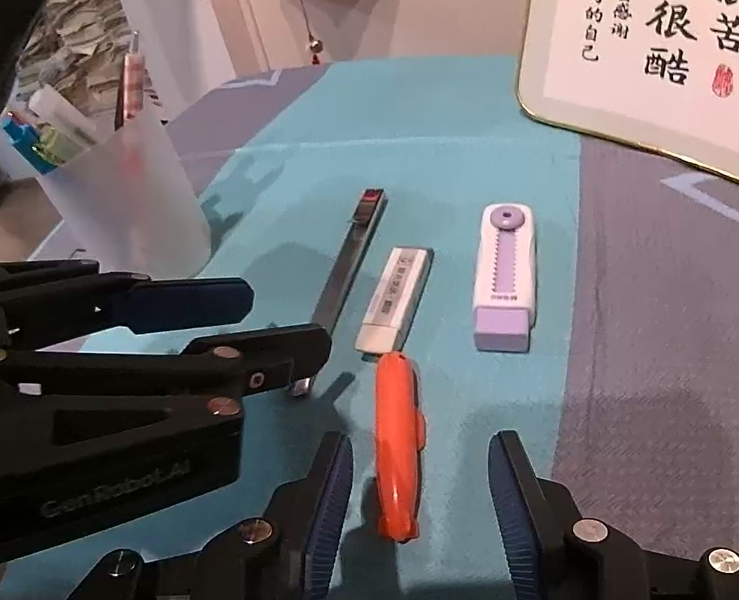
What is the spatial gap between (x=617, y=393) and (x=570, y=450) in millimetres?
29

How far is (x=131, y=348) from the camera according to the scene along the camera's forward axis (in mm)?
221

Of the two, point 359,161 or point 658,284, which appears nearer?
point 658,284

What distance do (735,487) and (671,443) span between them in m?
0.029

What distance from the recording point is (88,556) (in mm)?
144

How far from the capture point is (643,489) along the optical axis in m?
0.119

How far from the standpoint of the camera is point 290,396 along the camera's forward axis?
17.8 centimetres

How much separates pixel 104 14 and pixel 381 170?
998mm

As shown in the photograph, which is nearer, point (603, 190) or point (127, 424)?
point (127, 424)

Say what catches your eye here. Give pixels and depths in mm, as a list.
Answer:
- purple case (504, 277): 176 mm
- white eraser (394, 300): 187 mm
- bar (347, 259): 221 mm
- orange knife (398, 444): 142 mm
- round table (723, 336): 146 mm

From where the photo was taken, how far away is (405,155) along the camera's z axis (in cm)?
28.2

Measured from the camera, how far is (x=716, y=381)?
135mm

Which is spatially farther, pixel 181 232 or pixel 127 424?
pixel 181 232

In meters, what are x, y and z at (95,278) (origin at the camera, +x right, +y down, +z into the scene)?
(-0.096, -0.008, 0.141)

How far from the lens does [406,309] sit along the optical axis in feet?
0.601

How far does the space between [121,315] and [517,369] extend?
144 millimetres

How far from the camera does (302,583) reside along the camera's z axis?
2.53 inches

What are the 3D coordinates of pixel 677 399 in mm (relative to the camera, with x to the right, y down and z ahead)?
(109, 35, 136)
